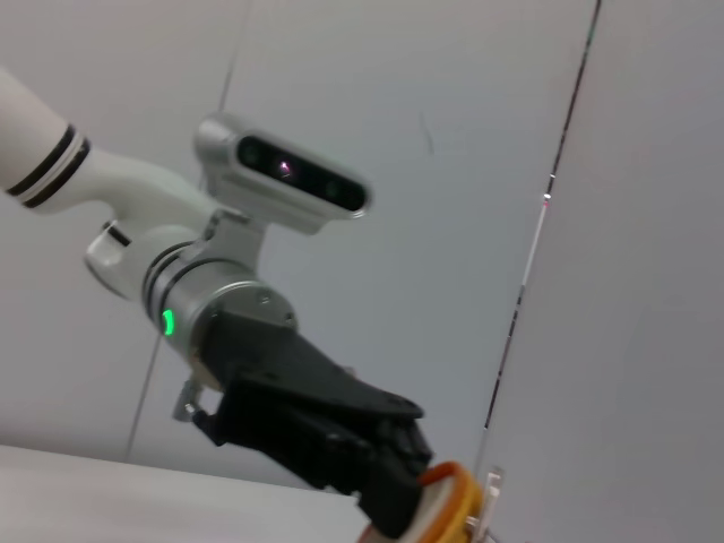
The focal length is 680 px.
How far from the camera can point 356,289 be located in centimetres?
83.2

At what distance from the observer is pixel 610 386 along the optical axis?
0.735 metres

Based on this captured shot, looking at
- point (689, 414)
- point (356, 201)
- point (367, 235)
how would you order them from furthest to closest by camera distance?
point (367, 235), point (689, 414), point (356, 201)

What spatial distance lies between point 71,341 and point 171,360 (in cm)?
10.4

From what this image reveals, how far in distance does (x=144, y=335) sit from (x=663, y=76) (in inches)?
25.46

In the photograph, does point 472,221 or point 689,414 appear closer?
point 689,414

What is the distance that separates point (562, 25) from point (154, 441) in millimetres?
715

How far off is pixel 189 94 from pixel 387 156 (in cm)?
23.7

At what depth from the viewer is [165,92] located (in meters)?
0.733

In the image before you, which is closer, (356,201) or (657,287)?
(356,201)

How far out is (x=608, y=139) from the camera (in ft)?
2.751

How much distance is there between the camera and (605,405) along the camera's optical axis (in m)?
0.735

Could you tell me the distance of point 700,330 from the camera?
648 mm

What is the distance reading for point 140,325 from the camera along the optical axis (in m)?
0.750

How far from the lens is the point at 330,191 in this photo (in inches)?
12.45

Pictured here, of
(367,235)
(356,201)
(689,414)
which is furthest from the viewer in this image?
(367,235)

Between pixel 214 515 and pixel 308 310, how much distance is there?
0.246 meters

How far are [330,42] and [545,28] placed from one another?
28.9 cm

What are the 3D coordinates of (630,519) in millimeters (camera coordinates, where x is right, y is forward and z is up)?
(252, 668, -238)

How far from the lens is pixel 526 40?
87.4 centimetres

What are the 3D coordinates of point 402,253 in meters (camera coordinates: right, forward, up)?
(0.040, 0.846, 0.024)

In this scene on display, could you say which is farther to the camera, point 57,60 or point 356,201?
point 57,60

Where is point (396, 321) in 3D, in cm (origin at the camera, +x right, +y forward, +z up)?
(3.3, 85.3, -6.1)
